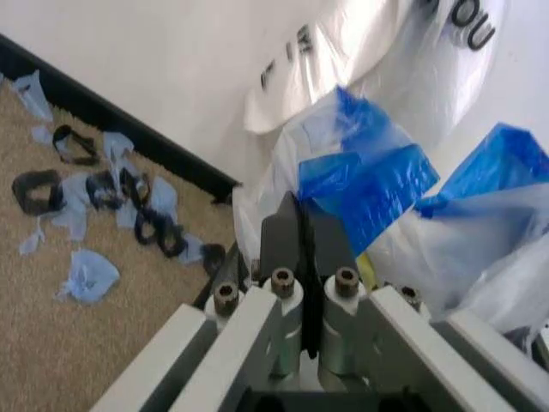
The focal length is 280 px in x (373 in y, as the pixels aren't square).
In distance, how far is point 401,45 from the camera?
33.3 centimetres

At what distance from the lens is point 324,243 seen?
0.10 meters

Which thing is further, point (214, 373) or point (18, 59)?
point (18, 59)

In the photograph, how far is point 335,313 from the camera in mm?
83

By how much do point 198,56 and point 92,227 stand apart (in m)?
0.25

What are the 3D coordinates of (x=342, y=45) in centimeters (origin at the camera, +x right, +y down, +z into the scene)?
(9.0, -15.8, 36.3)

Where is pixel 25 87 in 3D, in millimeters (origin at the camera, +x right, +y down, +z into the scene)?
(-375, -136, 418)

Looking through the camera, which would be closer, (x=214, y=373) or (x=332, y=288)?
(x=214, y=373)

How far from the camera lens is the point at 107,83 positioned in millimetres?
445

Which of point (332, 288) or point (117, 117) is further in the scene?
point (117, 117)

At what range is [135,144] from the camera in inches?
19.68

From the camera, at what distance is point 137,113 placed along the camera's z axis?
479mm

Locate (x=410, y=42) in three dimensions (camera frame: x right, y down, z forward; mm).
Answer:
(161, -146, 328)

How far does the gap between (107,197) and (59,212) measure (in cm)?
6.5

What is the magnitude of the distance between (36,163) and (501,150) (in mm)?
563

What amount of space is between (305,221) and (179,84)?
0.41 m

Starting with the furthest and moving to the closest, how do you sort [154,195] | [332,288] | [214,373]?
[154,195] > [332,288] > [214,373]

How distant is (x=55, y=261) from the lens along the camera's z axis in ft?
1.19

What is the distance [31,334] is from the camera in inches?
12.57

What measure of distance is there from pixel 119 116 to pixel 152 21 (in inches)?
5.50

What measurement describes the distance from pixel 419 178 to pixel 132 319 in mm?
395

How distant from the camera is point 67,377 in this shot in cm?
32.4

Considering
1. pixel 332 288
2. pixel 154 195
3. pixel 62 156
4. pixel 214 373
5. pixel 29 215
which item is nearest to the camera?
pixel 214 373
